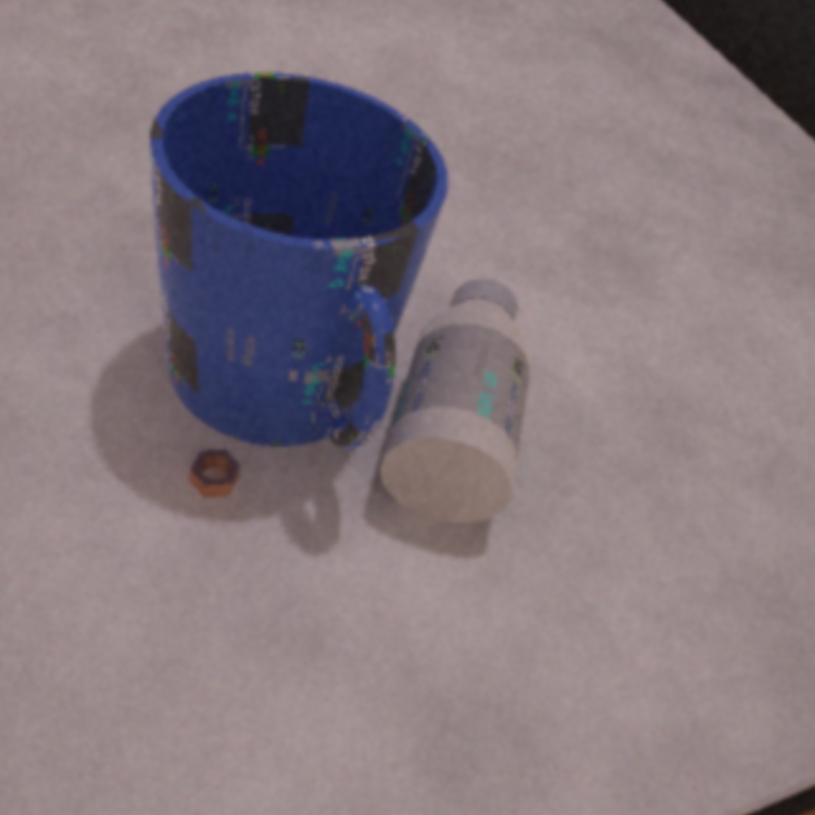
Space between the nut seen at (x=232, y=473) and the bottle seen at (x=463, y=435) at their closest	53 millimetres
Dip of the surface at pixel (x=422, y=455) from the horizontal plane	90°
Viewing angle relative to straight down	42°
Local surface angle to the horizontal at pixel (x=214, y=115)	88°
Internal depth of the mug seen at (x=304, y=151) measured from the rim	99 millimetres
